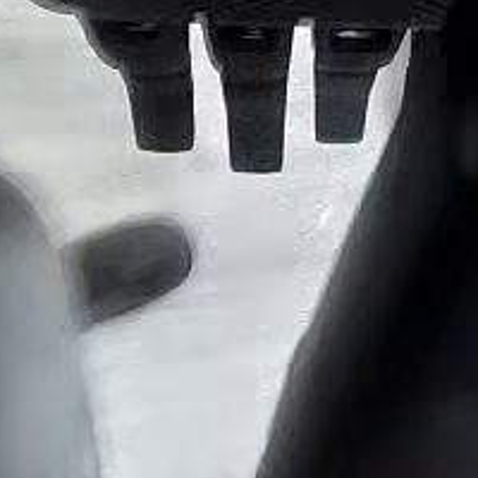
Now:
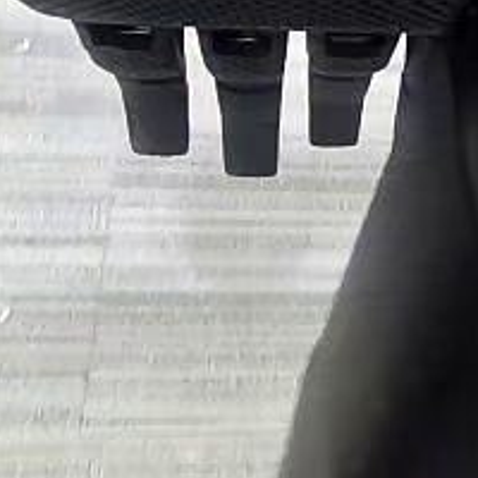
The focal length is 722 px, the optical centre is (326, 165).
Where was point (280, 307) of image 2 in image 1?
[60, 51]
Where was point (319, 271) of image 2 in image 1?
hidden
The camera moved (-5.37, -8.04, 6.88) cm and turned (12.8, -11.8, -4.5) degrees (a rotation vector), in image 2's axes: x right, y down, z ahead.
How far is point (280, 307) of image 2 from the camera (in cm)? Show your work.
In image 1: (60, 51)
Lens distortion: small
Without the rotation = (60, 51) rotated by (-12.8, 11.8, 4.5) degrees = (224, 202)
Shift in y = 202 - 307 = -105 px
Pixels from centre = 202 - 165 = 37 px
Depth = (focal length × move down - pixels from centre × move ahead) / shift = (722 × (-8.04) - 37 × 6.88) / (-105) = (-5804.88 - 254.56) / (-105) = -6059.44 / (-105) = 57.7 cm
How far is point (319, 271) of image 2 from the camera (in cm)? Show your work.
In image 1: hidden, so can't triangulate
Depth by eye ≈ 59.1 cm
